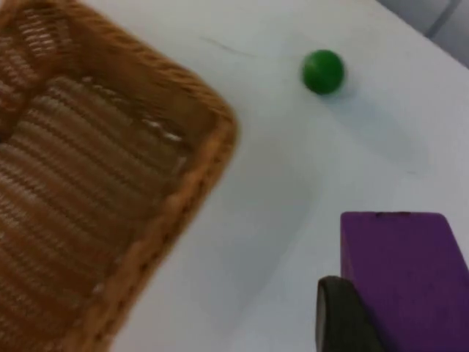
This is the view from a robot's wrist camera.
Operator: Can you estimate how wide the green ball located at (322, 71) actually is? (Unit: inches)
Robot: about 1.6 inches
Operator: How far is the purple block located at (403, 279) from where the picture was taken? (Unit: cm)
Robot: about 10.9 centimeters
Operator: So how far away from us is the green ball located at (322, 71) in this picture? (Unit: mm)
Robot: about 443 millimeters
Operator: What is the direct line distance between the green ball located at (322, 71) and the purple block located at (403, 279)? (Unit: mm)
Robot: about 364 millimeters
